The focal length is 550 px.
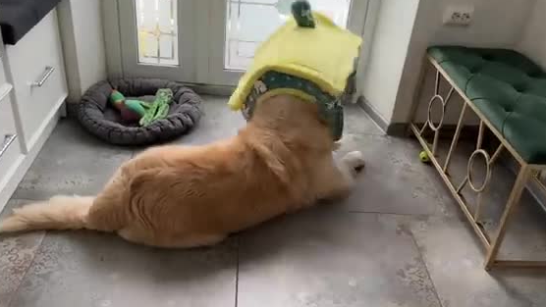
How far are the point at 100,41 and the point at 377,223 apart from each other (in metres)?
1.50

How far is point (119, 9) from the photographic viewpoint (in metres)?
2.48

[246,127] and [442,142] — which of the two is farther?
[442,142]

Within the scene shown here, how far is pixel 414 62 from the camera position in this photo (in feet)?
7.54

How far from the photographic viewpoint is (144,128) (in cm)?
222

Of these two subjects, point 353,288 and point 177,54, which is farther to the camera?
point 177,54

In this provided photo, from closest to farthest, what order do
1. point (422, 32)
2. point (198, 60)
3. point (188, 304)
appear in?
point (188, 304)
point (422, 32)
point (198, 60)

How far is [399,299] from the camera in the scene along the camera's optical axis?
5.45 feet

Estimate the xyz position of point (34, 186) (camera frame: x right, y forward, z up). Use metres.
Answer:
(-0.84, 1.96, -0.12)

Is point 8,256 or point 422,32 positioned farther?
point 422,32

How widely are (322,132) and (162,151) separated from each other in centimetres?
52

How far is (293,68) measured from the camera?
1708mm

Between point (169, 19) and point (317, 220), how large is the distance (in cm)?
122

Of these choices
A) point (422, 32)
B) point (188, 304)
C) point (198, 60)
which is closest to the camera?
point (188, 304)

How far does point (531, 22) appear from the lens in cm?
222

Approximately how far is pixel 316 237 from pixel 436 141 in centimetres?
71

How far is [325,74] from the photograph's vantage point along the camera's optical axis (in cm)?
172

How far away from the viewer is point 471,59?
210 cm

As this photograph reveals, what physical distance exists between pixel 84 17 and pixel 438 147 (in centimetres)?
161

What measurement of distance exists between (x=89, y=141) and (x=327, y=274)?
113 cm

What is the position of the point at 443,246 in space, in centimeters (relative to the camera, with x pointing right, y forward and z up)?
(59, 188, -32)

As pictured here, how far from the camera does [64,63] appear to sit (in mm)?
2266

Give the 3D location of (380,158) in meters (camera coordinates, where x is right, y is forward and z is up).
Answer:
(0.45, 2.31, -0.02)
